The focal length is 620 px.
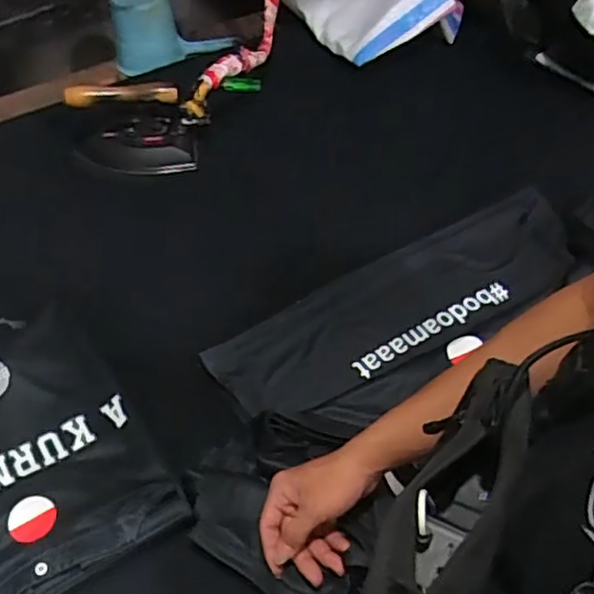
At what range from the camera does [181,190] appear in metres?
1.016

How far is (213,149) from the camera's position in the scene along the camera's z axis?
3.446 ft

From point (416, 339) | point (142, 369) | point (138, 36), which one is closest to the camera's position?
point (142, 369)

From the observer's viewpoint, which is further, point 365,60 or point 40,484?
point 365,60

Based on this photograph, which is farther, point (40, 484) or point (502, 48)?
point (502, 48)

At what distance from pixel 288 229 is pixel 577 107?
0.632m

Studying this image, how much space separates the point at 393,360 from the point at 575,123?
78.4cm

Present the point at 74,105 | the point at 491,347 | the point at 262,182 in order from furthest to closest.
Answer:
the point at 262,182
the point at 74,105
the point at 491,347

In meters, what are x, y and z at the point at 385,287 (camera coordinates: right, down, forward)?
(0.117, -0.013, 0.840)

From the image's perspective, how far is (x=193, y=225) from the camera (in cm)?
105.6

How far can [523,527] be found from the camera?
35.6cm

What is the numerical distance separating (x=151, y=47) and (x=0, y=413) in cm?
84.3

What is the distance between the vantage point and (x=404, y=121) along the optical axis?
126.4 centimetres

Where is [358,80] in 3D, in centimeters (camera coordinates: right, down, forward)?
(11.7, -41.9, 122.7)

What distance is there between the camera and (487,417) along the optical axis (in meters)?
0.425

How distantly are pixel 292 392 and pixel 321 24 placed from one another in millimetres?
885

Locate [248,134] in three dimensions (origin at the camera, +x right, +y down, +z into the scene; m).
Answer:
(-0.089, -0.289, 1.107)

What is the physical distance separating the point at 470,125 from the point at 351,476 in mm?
920

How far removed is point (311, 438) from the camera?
660mm

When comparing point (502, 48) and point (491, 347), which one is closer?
point (491, 347)

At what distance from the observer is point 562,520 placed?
31.6 centimetres

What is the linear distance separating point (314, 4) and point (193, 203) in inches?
22.29

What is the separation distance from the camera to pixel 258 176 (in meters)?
1.076
